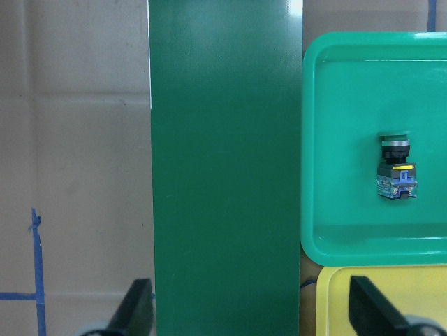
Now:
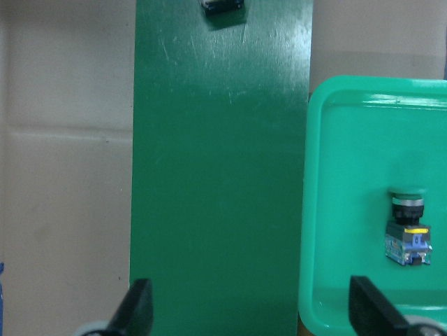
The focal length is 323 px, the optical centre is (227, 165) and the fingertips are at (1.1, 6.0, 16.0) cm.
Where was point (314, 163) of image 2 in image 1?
[310, 113]
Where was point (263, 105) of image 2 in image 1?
[262, 66]
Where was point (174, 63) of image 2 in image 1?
[185, 34]
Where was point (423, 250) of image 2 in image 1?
[410, 185]
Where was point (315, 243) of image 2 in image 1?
[313, 186]
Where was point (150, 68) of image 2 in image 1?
[163, 41]
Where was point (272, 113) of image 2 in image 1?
[270, 73]
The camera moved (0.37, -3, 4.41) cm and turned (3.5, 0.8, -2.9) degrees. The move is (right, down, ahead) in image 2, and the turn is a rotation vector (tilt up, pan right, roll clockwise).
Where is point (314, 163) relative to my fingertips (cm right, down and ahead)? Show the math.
In image 1: (310, 113)
Lens distortion: small
Without the rotation = (310, 113) rotated by (-3.5, -0.8, 2.9) degrees = (307, 137)
Parallax in y = 137 - 163 = -26 px
Pixels from centre = 137 - 165 = -28 px
Depth = (focal length * move down - pixels from centre * move ahead) / parallax = (323 * (-3) - (-28) * 4.41) / (-26) = (-969 - (-123.48)) / (-26) = -845.52 / (-26) = 32.5 cm
Right of the camera = (x - centre x) * depth / focal length = (314 - 227) * 32.5 / 323 = 8.8 cm
Down from the camera = (y - centre y) * depth / focal length = (163 - 165) * 32.5 / 323 = -0.2 cm
From the fingertips = (right, down, depth) - fingertips = (8.8, -0.2, 32.5) - (1.1, 6.0, 16.0) = (7.7, -6.2, 16.5) cm
Between the fingers? no
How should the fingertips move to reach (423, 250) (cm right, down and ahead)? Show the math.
In image 1: (410, 185)
Lens distortion: small
Without the rotation = (410, 185) rotated by (-3.5, -0.8, 2.9) degrees = (404, 214)
Parallax in y = 214 - 250 = -36 px
Pixels from centre = 214 - 165 = 49 px
Depth = (focal length * move down - pixels from centre * move ahead) / parallax = (323 * (-3) - 49 * 4.41) / (-36) = (-969 - 216.09) / (-36) = -1185.09 / (-36) = 32.9 cm
Right of the camera = (x - centre x) * depth / focal length = (423 - 227) * 32.9 / 323 = 20.0 cm
Down from the camera = (y - centre y) * depth / focal length = (250 - 165) * 32.9 / 323 = 8.7 cm
From the fingertips = (right, down, depth) - fingertips = (20.0, 8.7, 32.9) - (1.1, 6.0, 16.0) = (18.9, 2.7, 16.9) cm
Between the fingers? no
